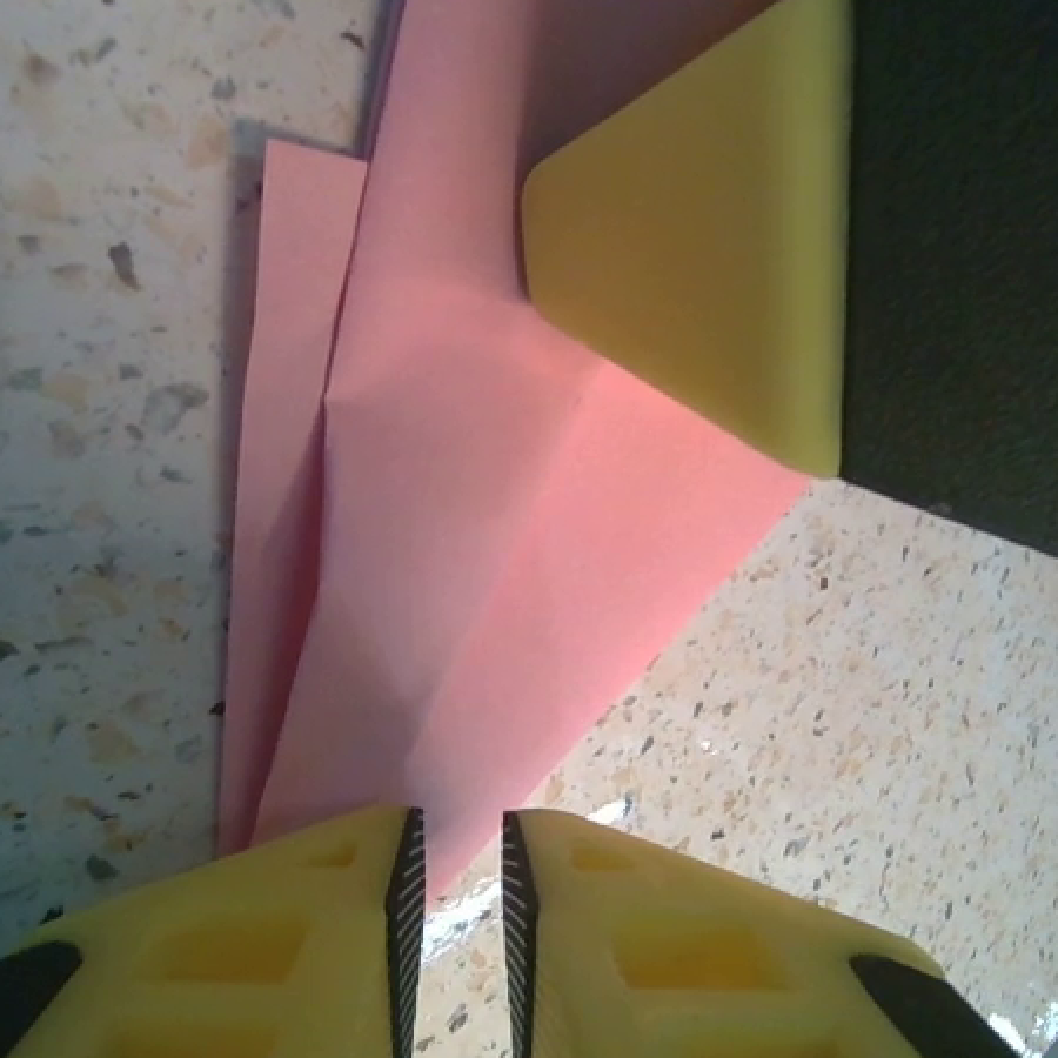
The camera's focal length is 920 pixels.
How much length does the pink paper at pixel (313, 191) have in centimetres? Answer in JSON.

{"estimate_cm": 6.5}

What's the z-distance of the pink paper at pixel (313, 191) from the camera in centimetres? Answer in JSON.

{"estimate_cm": 8.2}

